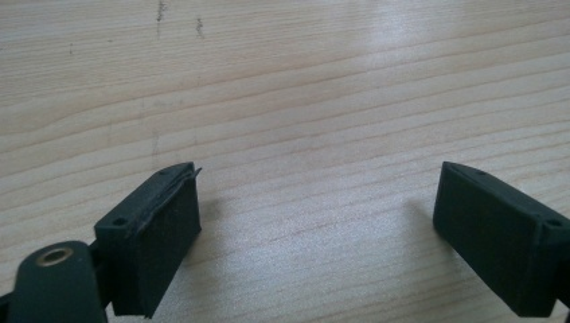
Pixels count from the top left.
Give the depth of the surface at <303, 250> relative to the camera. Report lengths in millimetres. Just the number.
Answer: 100
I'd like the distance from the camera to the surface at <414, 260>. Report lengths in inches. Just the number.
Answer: 3.9
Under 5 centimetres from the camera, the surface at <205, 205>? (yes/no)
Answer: no
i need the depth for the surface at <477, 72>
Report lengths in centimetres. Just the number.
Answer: 13.6
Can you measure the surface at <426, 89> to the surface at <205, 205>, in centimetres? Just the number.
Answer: 10.8
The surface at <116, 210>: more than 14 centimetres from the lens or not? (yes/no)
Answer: no
